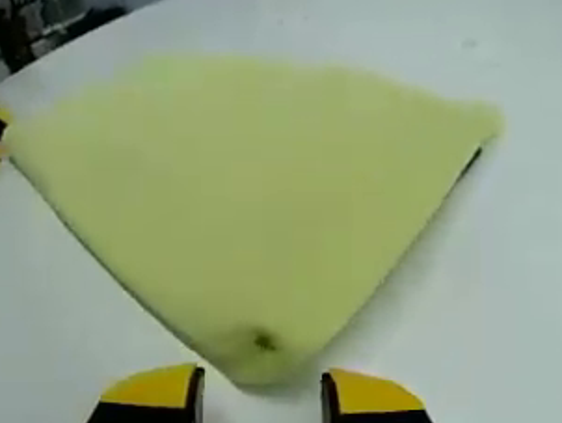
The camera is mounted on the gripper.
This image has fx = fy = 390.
So which is further, the spot at (x=499, y=235) or the spot at (x=540, y=286)? Tell me briefly.
The spot at (x=499, y=235) is farther.
I'm checking: the spot at (x=447, y=34) further than 15 cm from the camera?
Yes
Find the real distance, not the image one, between the spot at (x=200, y=51) and the spot at (x=447, y=34). Tell me briefly.
About 26.8 cm apart.
